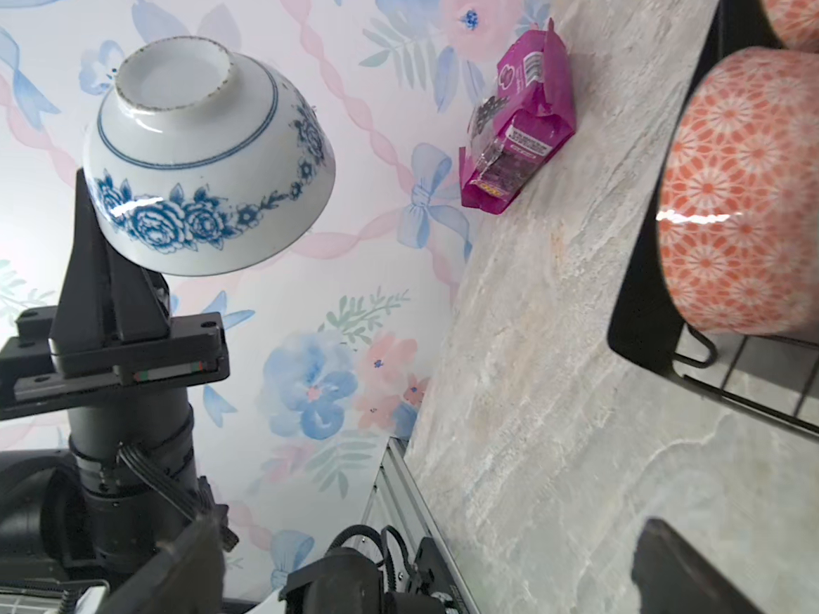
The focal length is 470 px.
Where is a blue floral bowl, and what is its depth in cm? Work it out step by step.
Position in the image: (207, 152)
Edge pixels: (156, 270), (259, 61)
Size in pixels = √((259 − 156)² + (270 − 61)²) = 233 px
True size ≈ 9.8 cm
Depth = focal length × true size ÷ size in pixels = 470 × 9.8 ÷ 233 = 19.8 cm
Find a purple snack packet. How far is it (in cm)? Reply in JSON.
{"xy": [521, 126], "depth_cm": 49.3}
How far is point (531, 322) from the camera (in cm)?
47.1
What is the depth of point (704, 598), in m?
0.08
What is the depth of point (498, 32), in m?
0.71
